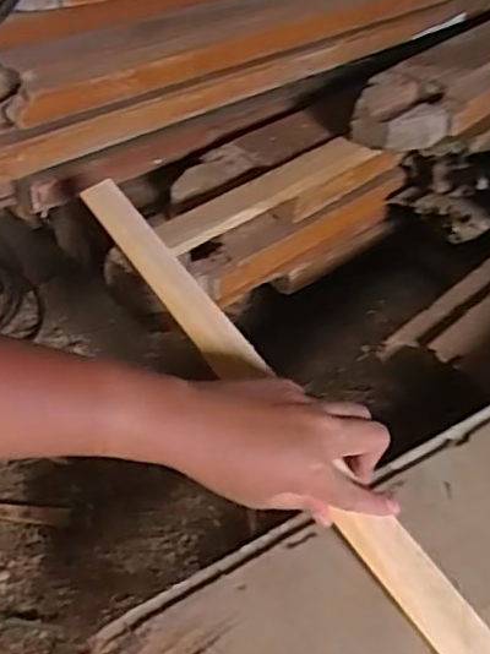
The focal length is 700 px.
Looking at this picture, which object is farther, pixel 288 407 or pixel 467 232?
pixel 467 232

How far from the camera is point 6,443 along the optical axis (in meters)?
0.45

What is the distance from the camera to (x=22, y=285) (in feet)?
3.15

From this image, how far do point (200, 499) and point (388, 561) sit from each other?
304mm

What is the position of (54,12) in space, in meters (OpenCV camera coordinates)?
(-0.224, -0.369, 0.789)

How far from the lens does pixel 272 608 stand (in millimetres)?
518

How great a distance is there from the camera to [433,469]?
569 millimetres

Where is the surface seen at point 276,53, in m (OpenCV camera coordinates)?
(0.040, -0.352, 0.871)

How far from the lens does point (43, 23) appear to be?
788 millimetres

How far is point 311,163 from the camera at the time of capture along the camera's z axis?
776 millimetres

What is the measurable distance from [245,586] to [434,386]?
1.383 ft

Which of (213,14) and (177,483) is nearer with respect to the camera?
(177,483)

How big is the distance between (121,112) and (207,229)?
0.20 metres

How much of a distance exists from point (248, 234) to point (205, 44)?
0.24m

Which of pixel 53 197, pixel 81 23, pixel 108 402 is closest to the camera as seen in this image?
pixel 108 402

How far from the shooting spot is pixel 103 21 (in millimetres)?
827

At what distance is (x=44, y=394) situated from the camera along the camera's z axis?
1.449 feet

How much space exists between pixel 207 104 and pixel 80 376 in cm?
50.4

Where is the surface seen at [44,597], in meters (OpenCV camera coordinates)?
(-0.194, 0.258, 0.697)

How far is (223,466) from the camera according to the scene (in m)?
0.47

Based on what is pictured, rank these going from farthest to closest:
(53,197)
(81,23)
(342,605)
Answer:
(81,23) → (53,197) → (342,605)

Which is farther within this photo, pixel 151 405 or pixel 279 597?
pixel 279 597

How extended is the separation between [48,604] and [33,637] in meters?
0.03
